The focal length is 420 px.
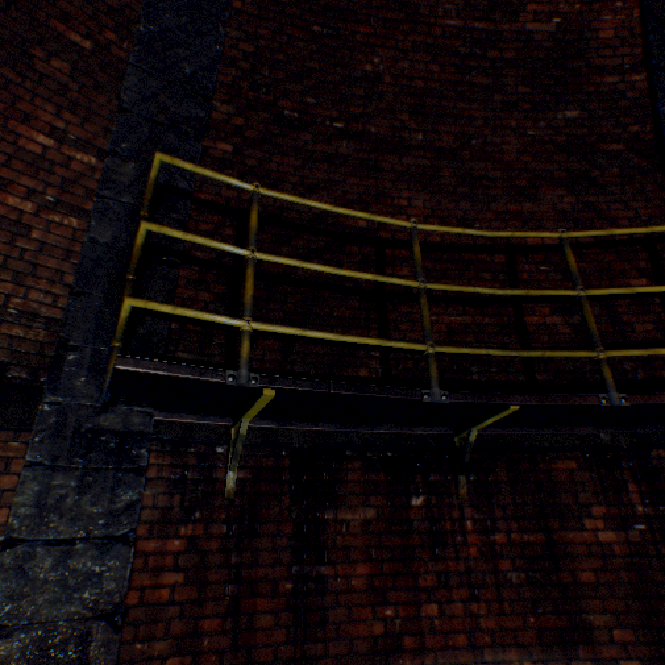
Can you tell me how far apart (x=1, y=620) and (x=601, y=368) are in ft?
12.2

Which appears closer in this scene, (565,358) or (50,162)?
(50,162)

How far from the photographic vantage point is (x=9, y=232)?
2.83 m

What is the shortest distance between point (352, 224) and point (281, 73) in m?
1.61

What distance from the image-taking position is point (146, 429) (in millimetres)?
2792

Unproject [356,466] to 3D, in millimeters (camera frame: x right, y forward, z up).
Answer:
(186, 3451, -1080)

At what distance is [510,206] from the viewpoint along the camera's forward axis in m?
4.41

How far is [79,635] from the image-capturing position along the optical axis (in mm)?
2268

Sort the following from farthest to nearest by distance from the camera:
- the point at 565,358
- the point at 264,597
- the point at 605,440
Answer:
the point at 565,358 > the point at 605,440 > the point at 264,597

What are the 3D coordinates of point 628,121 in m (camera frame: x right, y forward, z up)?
(3.04, 4.38, 2.17)

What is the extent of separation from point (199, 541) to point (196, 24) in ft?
13.5

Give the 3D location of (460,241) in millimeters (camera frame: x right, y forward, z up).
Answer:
(1289, 4298, 928)

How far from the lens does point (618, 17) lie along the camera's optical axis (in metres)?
4.34

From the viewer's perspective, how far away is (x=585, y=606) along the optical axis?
130 inches

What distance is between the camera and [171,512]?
2.86 metres

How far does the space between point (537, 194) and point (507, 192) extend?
309mm

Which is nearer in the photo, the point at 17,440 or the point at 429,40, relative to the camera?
the point at 17,440

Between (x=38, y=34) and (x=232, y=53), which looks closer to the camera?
(x=38, y=34)

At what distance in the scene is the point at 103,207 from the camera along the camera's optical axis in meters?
3.04

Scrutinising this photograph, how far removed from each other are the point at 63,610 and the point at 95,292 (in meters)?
1.89

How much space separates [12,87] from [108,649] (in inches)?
147

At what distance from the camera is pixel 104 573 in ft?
7.92

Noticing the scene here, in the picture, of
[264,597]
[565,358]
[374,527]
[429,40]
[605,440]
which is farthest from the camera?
[429,40]
